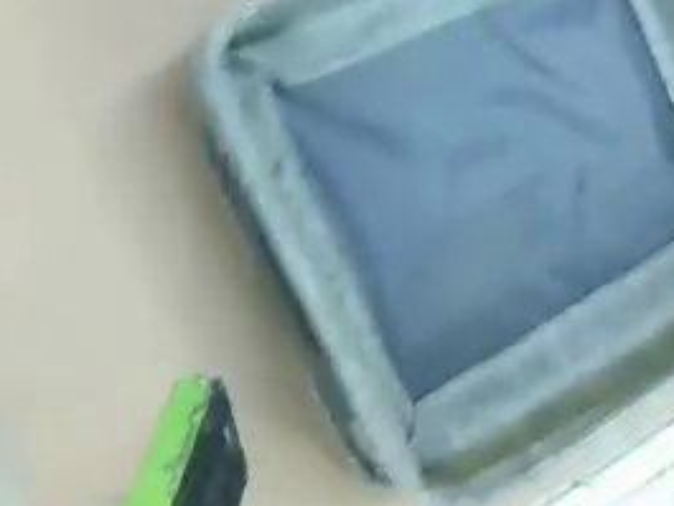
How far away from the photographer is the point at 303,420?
0.429 meters

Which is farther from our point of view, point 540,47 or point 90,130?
point 540,47

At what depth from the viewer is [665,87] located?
476mm

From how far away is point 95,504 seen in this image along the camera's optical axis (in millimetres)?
403

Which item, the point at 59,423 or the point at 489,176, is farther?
the point at 489,176

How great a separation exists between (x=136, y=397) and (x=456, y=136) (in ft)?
0.642

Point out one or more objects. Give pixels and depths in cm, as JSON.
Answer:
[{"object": "Bottle basket", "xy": [598, 364], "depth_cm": 45.2}]

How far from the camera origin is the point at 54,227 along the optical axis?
0.404 metres

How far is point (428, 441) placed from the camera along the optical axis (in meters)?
0.428

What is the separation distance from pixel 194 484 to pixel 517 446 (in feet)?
0.977

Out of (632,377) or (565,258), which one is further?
(565,258)

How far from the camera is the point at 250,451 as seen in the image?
422mm

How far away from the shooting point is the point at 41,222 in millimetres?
402

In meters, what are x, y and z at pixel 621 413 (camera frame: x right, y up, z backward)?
(0.119, -0.069, -0.372)

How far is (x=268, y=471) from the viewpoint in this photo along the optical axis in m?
0.424

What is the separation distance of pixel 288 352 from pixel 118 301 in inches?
3.22

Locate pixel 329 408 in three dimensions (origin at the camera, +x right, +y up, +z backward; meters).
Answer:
(-0.003, -0.072, -0.421)
